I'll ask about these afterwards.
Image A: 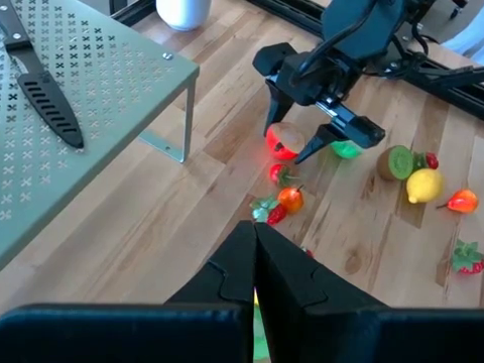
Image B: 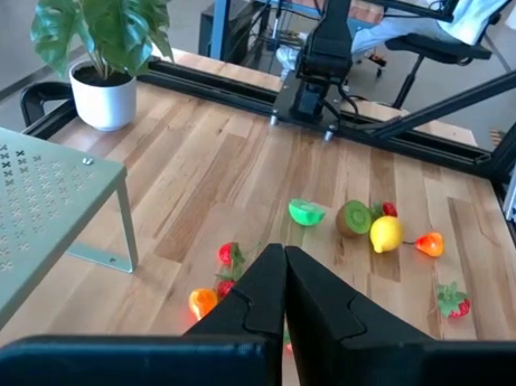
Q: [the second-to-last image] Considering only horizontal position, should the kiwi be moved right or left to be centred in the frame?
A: left
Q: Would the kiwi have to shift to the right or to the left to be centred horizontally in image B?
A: left
